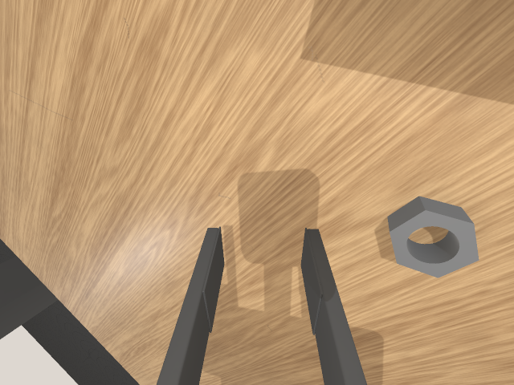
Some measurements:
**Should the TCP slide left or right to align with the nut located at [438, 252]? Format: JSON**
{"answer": "right"}

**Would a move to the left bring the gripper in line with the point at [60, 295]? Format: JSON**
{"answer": true}

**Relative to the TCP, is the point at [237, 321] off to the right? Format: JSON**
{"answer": false}

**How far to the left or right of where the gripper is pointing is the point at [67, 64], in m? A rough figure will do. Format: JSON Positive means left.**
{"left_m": 0.12}

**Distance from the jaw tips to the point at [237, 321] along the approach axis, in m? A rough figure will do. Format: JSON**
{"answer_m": 0.02}

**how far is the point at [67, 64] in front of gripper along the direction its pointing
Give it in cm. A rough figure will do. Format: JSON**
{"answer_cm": 8}

